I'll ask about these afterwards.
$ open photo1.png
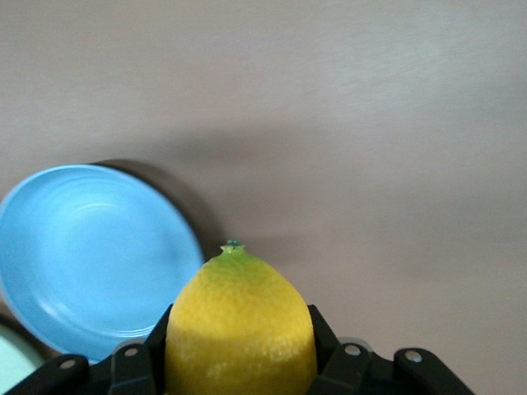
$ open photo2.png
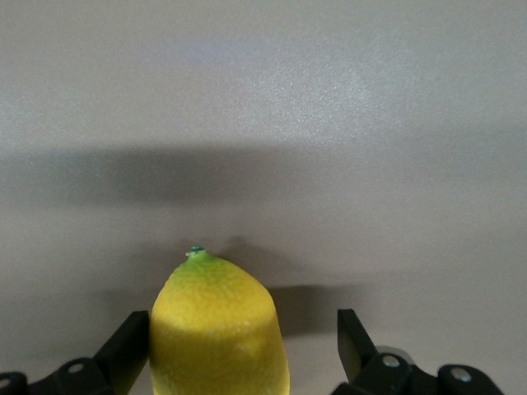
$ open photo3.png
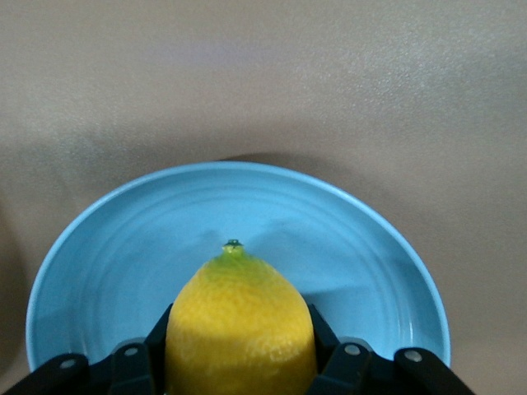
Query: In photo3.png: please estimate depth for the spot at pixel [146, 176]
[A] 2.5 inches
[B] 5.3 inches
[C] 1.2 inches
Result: B
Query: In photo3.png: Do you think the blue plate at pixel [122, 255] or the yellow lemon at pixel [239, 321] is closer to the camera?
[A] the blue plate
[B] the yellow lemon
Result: B
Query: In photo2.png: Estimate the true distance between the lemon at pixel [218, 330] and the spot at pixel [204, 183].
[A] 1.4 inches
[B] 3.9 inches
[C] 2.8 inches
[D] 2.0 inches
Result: C
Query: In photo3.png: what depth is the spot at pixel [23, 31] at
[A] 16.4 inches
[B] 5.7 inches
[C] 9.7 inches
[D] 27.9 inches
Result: B
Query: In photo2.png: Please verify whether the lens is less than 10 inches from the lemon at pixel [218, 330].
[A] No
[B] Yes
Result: B
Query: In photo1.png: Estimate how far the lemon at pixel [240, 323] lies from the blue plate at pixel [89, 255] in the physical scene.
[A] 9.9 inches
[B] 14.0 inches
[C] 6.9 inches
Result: A
